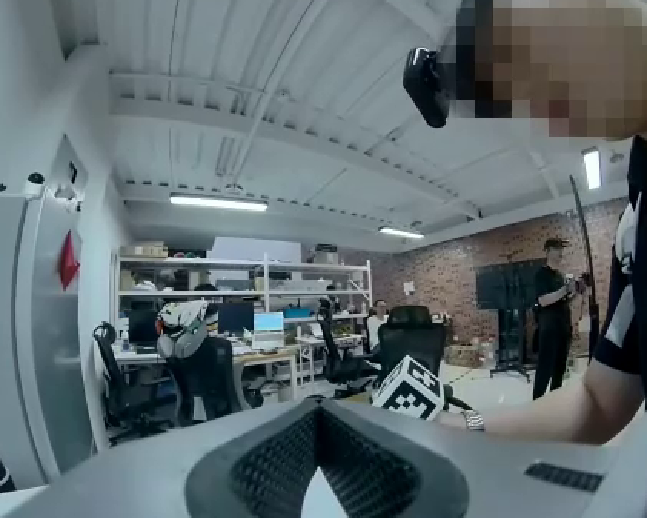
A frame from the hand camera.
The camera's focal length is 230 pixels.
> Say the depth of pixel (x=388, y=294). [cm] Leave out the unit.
532
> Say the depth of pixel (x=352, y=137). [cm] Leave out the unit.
233
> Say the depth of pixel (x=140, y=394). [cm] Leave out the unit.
135
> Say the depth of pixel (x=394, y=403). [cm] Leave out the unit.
23
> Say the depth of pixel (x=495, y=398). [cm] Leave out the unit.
198
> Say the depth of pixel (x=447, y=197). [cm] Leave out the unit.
344
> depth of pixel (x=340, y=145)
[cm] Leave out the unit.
243
